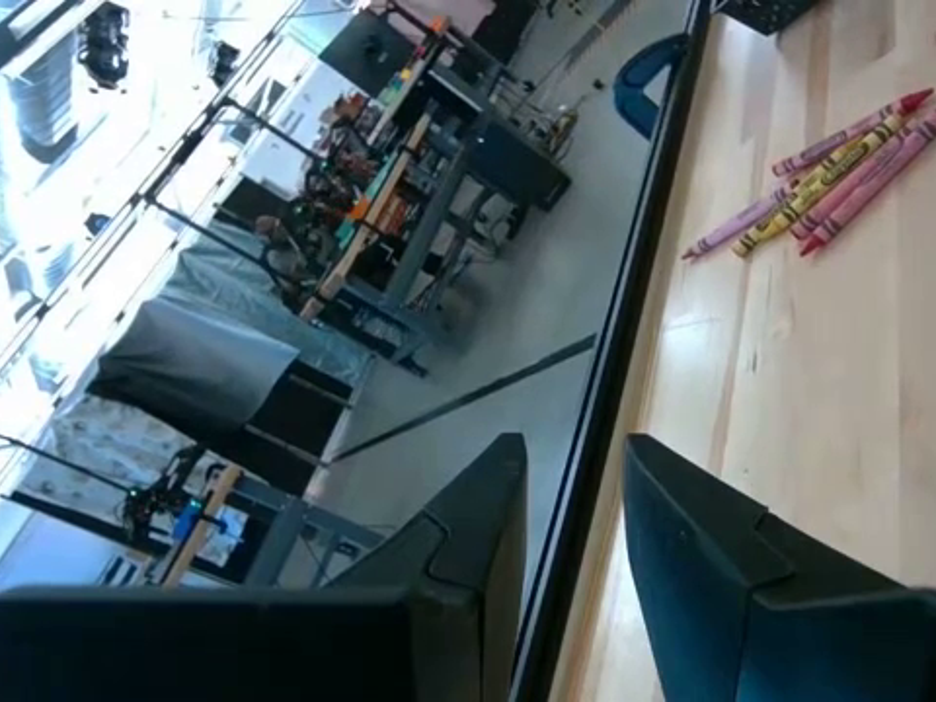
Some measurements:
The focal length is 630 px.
**For the gripper to back away from the pink crayon near (773, 201), is the correct image-space direction up or down?**
down

**Move the pink crayon near (773, 201), not the camera: which way, horizontally, gets it centred in the image?**
left

**Does the yellow crayon near (855, 153) have to be shifted right or left in the frame to come in line with the gripper?**
left

**Picture the gripper moving 20 cm forward the way it points: would its fingertips end up past the pink crayon near (773, 201)? Reply YES or NO.**
NO

